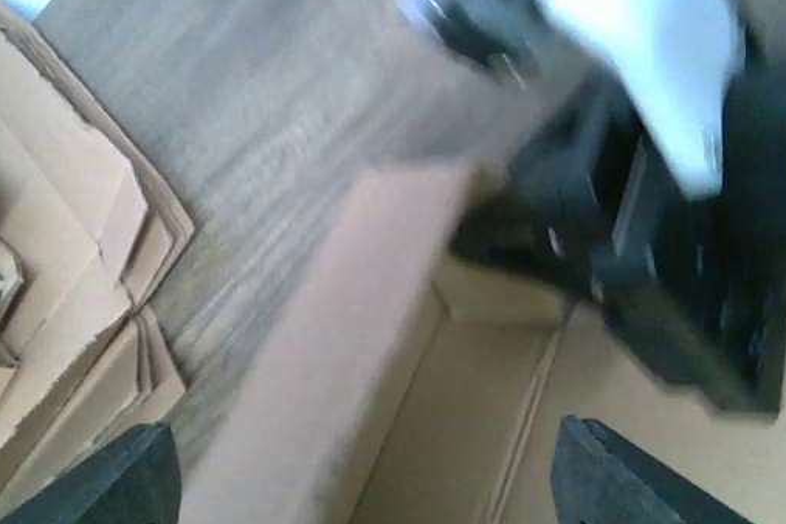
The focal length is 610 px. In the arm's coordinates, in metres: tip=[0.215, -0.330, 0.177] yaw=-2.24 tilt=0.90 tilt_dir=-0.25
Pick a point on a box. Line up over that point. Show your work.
Box: pixel (375, 470)
Spot straight below the gripper: (566, 461)
Error right in the image ≈ -0.082 m
Error up in the image ≈ -0.003 m
Image right, in the arm's axes = (cos(yaw), sin(yaw)) = (cos(-2.24), sin(-2.24)) = (-0.620, -0.784)
Image up, in the arm's axes = (-sin(yaw), cos(yaw)) = (0.784, -0.620)
Move = error right × image right + error up × image up = -0.082 × (-0.620, -0.784) + (-0.003) × (0.784, -0.620) = (0.048, 0.066) m
Goal = tip + move = (0.215, -0.330) + (0.048, 0.066) = (0.263, -0.264) m
Length of the move = √(0.048² + 0.066²) = 0.082 m
Lined up already (within 0.02 m)? 0.082 ≥ 0.02, so no
